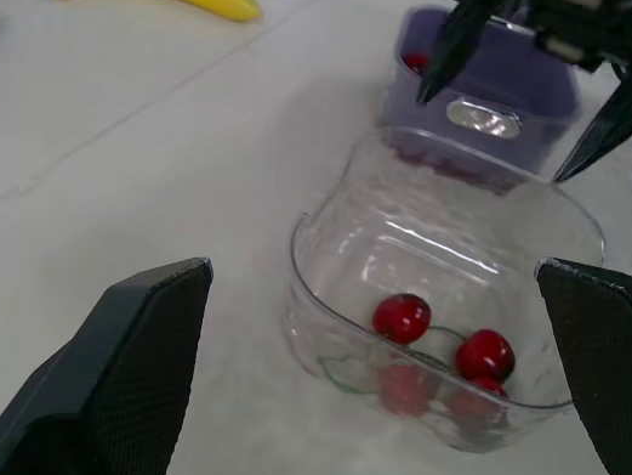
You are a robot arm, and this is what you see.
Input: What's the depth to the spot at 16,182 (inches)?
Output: 11.7 in.
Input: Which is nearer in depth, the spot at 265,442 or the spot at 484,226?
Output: The spot at 265,442.
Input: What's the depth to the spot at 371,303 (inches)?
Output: 11.3 in.
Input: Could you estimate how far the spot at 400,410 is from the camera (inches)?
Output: 9.2 in.
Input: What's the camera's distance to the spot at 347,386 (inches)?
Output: 9.4 in.
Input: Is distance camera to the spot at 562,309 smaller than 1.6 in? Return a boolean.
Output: False
